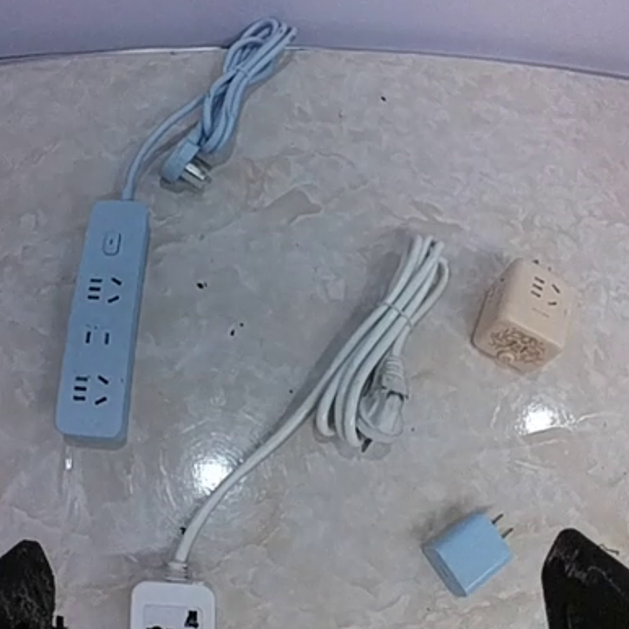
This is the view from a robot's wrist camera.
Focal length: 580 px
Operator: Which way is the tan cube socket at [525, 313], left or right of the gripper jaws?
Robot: Looks like right.
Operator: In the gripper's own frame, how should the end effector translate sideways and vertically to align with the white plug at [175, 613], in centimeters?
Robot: Shift 6.6 cm left and 20.6 cm down.
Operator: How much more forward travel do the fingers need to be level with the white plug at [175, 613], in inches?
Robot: It's 4.6 in.
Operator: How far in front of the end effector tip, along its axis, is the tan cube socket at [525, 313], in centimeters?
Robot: 26.5 cm more.
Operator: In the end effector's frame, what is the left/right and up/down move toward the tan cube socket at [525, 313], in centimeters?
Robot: It's 16.2 cm right and 9.2 cm down.
